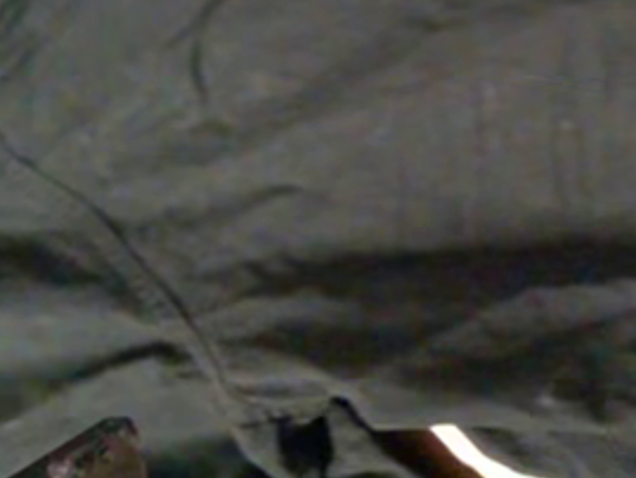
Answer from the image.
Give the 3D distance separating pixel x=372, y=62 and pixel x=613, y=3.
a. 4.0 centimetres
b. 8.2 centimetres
b.
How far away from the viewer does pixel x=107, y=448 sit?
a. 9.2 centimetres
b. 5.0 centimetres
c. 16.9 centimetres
a.
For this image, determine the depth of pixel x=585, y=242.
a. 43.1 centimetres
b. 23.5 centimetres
b.
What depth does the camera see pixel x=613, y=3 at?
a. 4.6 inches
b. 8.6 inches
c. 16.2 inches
b.
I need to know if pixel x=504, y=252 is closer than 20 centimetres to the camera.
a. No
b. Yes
a.
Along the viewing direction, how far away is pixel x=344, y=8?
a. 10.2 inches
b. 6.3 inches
a.
